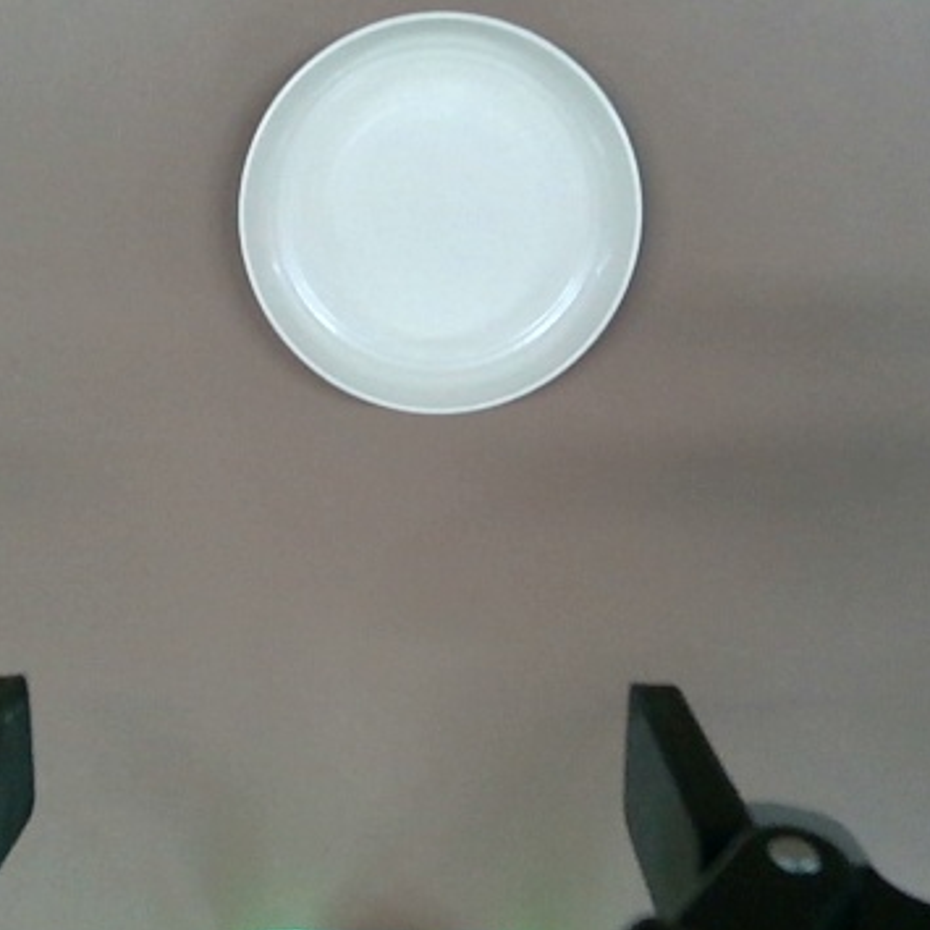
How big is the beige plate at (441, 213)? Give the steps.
Physical size ≈ 19.9 cm
Edges: (239, 213), (643, 213)
Size in pixels = 643 - 239 = 404 px
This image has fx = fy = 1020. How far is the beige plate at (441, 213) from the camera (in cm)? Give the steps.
Distance = focal length * physical size / size in pixels = 1020 * 19.9 / 404 = 50.2 cm
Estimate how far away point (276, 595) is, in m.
0.581
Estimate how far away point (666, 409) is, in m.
0.550
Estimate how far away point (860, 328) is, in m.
0.537
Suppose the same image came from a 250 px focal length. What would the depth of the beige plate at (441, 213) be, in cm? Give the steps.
Distance = focal length * physical size / size in pixels = 250 * 19.9 / 404 = 12.3 cm
